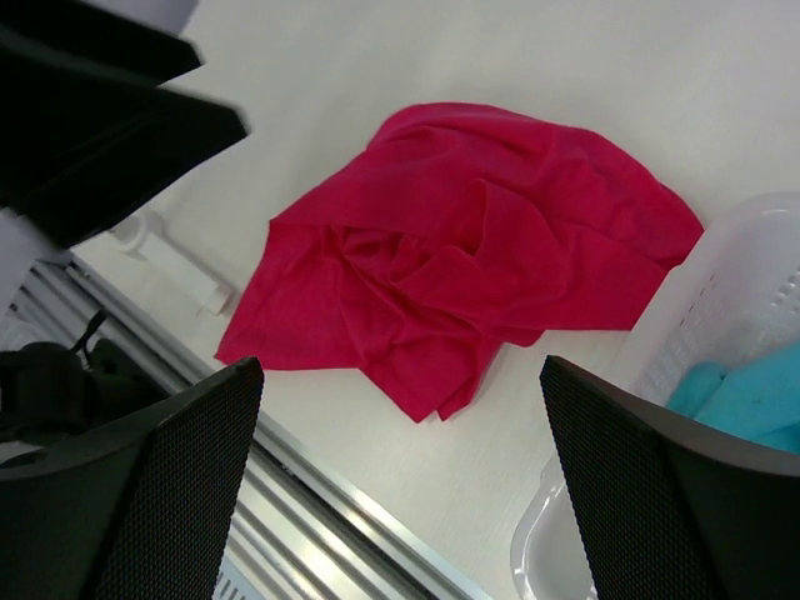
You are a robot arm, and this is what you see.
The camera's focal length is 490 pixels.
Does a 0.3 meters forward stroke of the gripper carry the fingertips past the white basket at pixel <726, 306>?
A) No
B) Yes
B
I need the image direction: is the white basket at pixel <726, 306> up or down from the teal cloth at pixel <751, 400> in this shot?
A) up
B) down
A
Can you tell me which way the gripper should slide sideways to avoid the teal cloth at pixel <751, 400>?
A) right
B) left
B
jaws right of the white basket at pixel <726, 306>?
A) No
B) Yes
A
